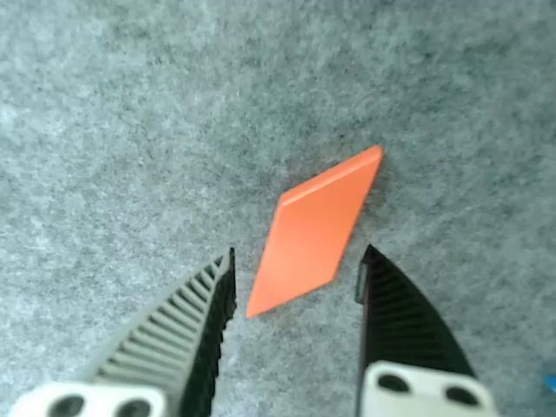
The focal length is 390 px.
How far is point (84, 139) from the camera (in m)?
0.12
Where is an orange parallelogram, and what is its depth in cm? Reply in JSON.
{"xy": [315, 215], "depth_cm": 12.3}
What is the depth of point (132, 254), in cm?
13.8
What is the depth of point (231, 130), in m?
0.12
